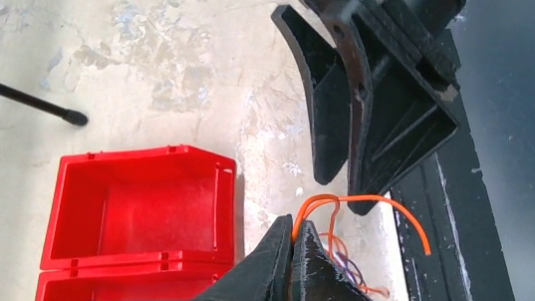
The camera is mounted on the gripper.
How much does the red plastic bin near column 142, row 206 measure along its longest side?
(a) 37.7 cm (b) 8.8 cm (c) 4.2 cm (d) 18.2 cm
d
Say the depth of the red plastic bin near column 142, row 206.
(a) 22.7 cm (b) 46.9 cm
b
